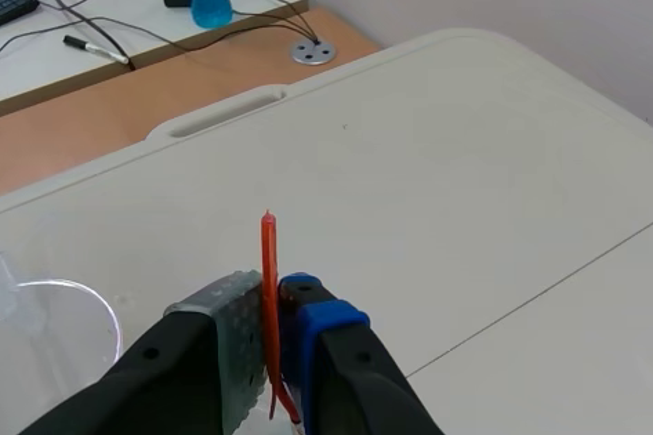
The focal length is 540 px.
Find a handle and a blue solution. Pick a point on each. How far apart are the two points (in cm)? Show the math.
Handle: at (232, 108), depth ≈ 45.4 cm
Blue solution: at (211, 7), depth ≈ 90.0 cm
Offset in the image plane ≈ 33.3 cm
Depth offset = 90.0 - 45.4 = 44.6 cm
Distance = √(offset in the image plane² + depth offset²) = √(33.3² + 44.6²) = 55.7 cm
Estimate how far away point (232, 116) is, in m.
0.453
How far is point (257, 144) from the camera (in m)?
0.413
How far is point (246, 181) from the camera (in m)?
0.391
